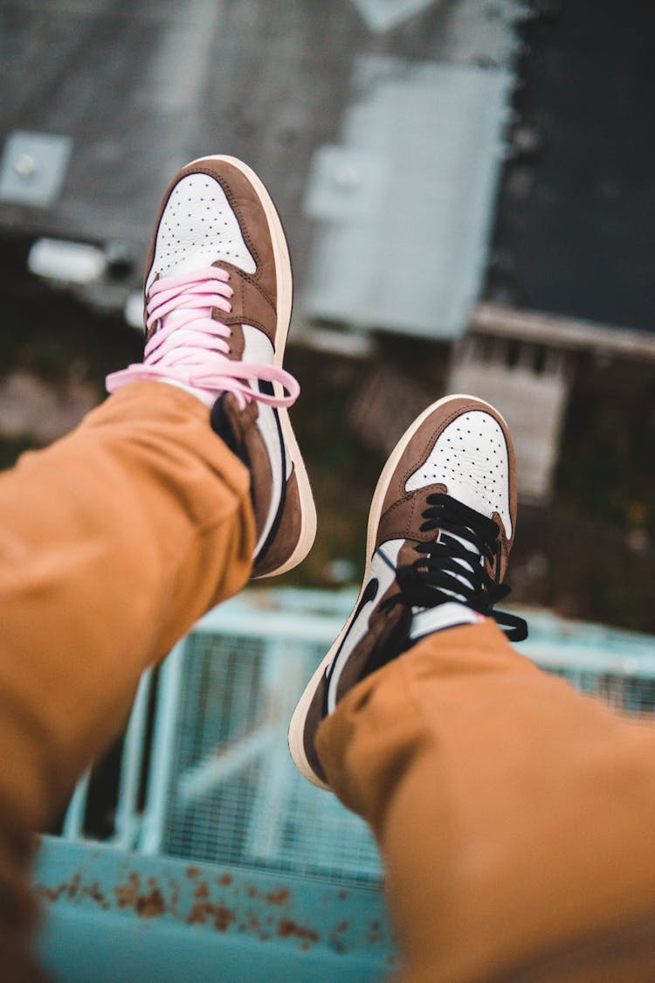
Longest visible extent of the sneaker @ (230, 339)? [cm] Estimated 27.9 cm.
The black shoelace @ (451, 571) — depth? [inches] It's 18.6 in away.
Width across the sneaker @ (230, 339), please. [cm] About 12.8 cm across.
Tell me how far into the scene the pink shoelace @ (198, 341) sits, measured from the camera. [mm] 469 mm, roughly.
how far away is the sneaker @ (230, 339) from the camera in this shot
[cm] Depth: 48.2 cm.
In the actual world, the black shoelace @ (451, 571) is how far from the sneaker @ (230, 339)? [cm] Estimated: 20.5 cm.
